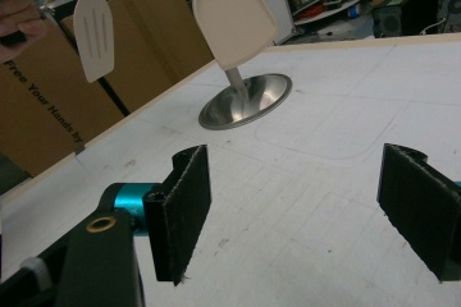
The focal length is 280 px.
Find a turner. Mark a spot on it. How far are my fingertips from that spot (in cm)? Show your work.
Where the fingertips would meet: pixel (288, 169), depth ≈ 11.2 cm
Turner: pixel (94, 22), depth ≈ 32.0 cm
Ahead = object depth - fingertip depth = 32.0 - 11.2 = 20.8 cm
Right of the fingertips ≈ -20.8 cm
Down from the fingertips ≈ -15.8 cm
Straight-line distance = √(ahead² + right² + down²) = √(20.8² + (-20.8)² + (-15.8)²) = 33.4 cm
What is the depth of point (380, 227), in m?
0.180
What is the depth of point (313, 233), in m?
0.195
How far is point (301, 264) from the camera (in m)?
0.180
